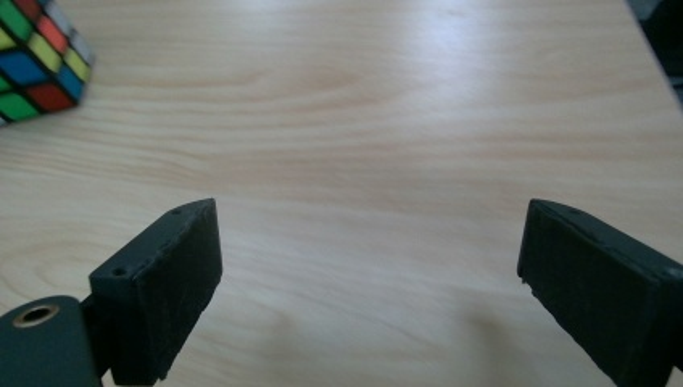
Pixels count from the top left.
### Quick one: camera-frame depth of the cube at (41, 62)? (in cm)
17.7 centimetres

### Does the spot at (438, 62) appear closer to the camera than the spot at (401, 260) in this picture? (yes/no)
no

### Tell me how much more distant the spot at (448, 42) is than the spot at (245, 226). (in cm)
5.7 centimetres

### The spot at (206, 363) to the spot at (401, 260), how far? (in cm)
7.4 centimetres

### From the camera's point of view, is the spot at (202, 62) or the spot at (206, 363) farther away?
the spot at (202, 62)

